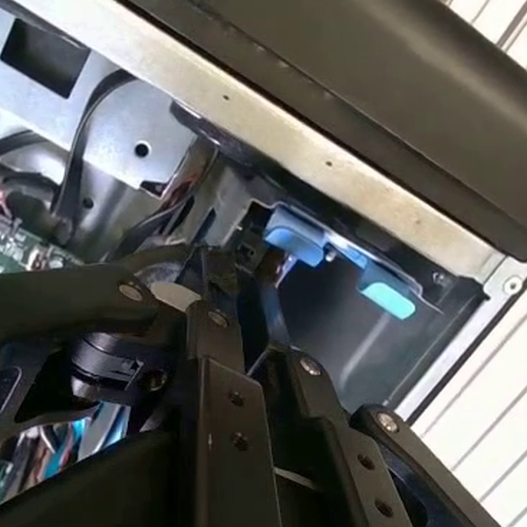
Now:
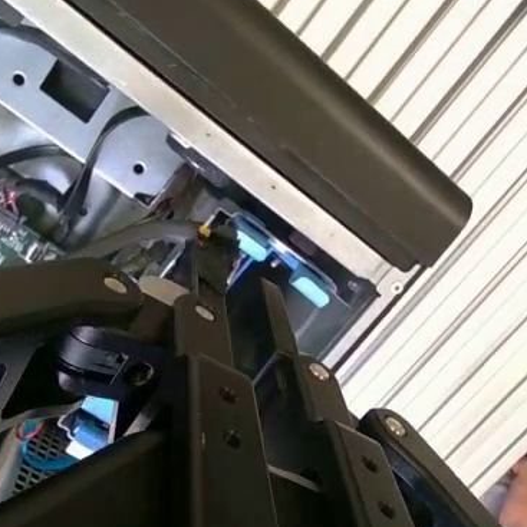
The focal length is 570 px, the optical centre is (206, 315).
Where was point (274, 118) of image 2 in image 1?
[324, 60]
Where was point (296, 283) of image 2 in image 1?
[368, 291]
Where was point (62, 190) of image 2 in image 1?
[59, 182]
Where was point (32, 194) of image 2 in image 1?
[24, 191]
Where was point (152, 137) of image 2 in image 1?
[152, 107]
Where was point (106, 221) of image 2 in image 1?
[118, 213]
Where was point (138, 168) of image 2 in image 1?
[141, 149]
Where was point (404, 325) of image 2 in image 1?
hidden
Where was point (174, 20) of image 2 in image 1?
out of view
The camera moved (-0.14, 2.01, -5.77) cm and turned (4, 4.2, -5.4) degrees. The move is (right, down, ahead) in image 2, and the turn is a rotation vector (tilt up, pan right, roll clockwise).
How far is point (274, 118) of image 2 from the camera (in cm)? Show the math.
Match in image 1: (324, 60)
Lens distortion: small
With the camera's turn undone = (324, 60) rotated by (-4, -4.2, 5.4) degrees = (299, 119)
Parallax in x = 299 - 274 = 25 px
Pixels from centre = 299 - 206 = 93 px
Depth = (focal length · move right - pixels from centre · move ahead) / parallax = (570 · (-0.14) - 93 · (-5.77)) / 25 = (-79.8 - (-536.61)) / 25 = 456.81 / 25 = 18.3 cm
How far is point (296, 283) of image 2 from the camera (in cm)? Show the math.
Match in image 1: (368, 291)
Lens distortion: small
With the camera's turn undone = (368, 291) rotated by (-4, -4.2, 5.4) degrees = (323, 344)
Parallax in y = 344 - 283 = 61 px
Pixels from centre = 344 - 315 = 29 px
Depth = (focal length · move down - pixels from centre · move ahead) / parallax = (570 · 2.01 - 29 · (-5.77)) / 61 = (1145.7 - (-167.33)) / 61 = 1313.03 / 61 = 21.5 cm
